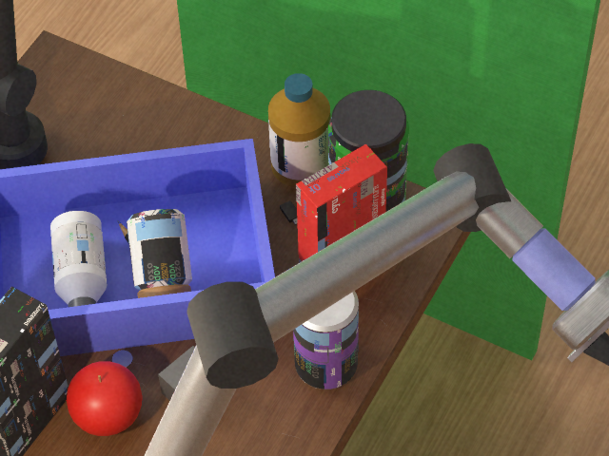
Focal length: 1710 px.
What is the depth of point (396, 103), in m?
1.81
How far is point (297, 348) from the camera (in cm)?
174.2
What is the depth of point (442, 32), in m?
2.19
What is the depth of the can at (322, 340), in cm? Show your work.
Real size ≈ 6.3 cm
Edge pixels: (294, 340), (357, 340)
Apparent size = 357 − 294 = 63 px
Depth = focal length × real size ÷ apparent size = 1710 × 6.3 ÷ 63 = 171.0 cm
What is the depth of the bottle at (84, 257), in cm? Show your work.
Real size ≈ 5.4 cm
Edge pixels: (52, 260), (103, 256)
Apparent size = √((103 − 52)² + (260 − 256)²) = 51 px
Depth = focal length × real size ÷ apparent size = 1710 × 5.4 ÷ 51 = 181.1 cm
